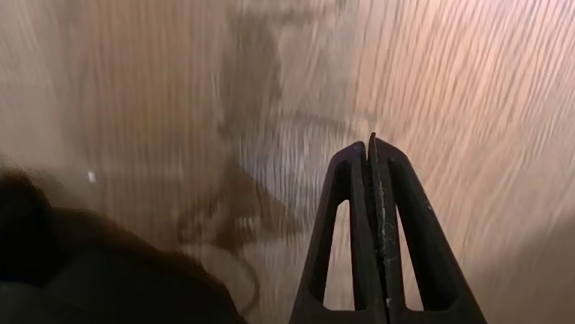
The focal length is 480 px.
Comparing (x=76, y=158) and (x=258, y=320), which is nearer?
(x=76, y=158)

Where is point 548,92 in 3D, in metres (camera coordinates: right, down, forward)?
(0.239, -0.064, 0.427)

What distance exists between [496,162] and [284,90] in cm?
22.3

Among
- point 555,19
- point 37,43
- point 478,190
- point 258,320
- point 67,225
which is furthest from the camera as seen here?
point 258,320

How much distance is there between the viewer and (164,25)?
0.421 m

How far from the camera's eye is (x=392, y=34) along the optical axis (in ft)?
1.349

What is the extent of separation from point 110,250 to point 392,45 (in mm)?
380

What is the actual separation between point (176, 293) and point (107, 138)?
17.1cm

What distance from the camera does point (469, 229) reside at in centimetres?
51.4

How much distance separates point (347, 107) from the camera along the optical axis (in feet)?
1.471

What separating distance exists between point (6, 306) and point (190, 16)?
0.261 m

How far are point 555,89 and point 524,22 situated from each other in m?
0.073

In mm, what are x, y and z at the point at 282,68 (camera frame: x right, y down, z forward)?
(-5, -83, 434)

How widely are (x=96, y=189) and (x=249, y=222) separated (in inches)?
6.35

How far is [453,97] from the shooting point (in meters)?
0.436

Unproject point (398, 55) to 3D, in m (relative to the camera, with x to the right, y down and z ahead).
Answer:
(0.097, -0.094, 0.420)

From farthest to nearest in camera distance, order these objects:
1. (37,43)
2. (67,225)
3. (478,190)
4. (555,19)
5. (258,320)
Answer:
(258,320) > (67,225) > (478,190) > (37,43) > (555,19)

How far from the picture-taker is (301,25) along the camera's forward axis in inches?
16.21

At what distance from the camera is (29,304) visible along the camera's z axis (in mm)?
361

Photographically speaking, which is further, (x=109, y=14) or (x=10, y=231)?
(x=10, y=231)

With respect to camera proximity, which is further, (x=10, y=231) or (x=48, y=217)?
(x=48, y=217)

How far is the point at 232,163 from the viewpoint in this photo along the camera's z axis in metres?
0.488

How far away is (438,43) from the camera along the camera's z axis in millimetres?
412
